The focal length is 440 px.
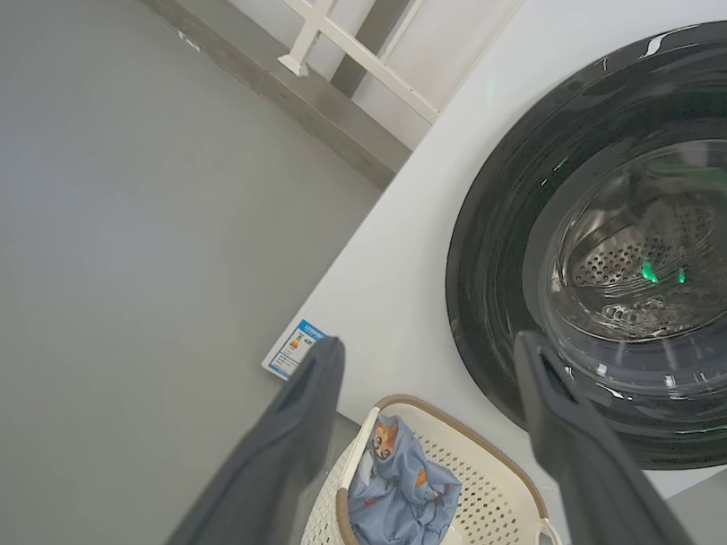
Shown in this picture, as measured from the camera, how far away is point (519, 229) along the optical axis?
406 millimetres

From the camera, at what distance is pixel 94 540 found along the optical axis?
0.423 metres

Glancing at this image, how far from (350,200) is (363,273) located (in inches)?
23.14

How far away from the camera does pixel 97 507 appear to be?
17.32 inches

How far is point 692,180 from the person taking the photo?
1.241 ft

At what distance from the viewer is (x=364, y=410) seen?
0.608m

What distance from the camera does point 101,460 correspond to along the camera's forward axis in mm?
469

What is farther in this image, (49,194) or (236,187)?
(236,187)

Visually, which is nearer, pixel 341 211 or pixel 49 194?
pixel 49 194

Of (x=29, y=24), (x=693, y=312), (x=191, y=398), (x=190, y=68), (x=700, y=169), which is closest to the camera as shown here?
(x=700, y=169)

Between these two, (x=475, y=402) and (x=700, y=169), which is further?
(x=475, y=402)

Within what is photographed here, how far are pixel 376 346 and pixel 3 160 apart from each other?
21.59 inches

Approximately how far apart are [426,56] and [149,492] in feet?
3.305

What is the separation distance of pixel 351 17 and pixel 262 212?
570mm

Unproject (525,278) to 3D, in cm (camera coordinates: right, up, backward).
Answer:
(16.8, -0.7, -44.3)

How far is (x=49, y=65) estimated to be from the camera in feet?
2.695

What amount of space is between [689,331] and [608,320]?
3.79 inches

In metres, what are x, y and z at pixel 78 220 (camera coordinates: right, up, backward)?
(-0.372, 0.069, -0.648)

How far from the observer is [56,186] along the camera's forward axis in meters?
0.665

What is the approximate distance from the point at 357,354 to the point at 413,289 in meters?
0.124

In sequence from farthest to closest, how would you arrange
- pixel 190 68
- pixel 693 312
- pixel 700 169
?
pixel 190 68, pixel 693 312, pixel 700 169

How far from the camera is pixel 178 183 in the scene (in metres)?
0.799

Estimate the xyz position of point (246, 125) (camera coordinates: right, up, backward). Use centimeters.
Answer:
(-25.5, 32.7, -104.0)
